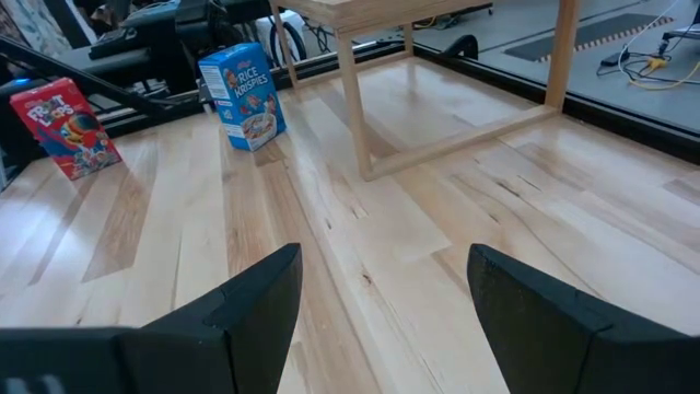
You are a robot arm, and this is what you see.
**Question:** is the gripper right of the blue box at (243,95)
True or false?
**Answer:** true

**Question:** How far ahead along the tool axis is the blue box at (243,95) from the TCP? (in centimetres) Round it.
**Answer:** around 38 cm

